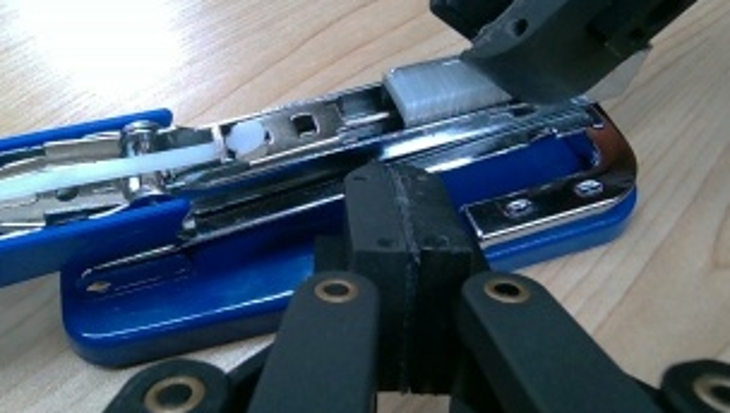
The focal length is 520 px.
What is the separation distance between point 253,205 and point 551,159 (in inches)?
2.73

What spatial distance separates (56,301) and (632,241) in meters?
0.136

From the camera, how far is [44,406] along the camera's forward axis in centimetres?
10.0

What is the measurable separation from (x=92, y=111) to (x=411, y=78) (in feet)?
0.305

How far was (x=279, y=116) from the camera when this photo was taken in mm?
103

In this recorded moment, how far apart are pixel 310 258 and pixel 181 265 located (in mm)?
26

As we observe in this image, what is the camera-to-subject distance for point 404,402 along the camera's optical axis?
0.106 metres

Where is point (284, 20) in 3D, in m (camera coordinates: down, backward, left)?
(-0.062, -0.170, 0.027)

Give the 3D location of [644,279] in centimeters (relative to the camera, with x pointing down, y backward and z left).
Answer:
(1.7, -12.5, -6.5)

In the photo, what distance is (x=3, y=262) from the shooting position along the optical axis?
86mm

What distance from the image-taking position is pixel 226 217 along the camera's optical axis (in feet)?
0.337

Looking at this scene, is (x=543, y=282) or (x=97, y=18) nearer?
(x=543, y=282)

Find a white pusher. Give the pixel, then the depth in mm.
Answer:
(68, 176), 93 mm

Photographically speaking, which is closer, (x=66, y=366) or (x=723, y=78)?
(x=66, y=366)

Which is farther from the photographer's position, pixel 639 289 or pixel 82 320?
pixel 639 289

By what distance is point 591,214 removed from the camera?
0.391 ft

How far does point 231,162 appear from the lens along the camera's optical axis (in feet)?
0.319

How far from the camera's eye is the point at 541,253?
12.1 cm
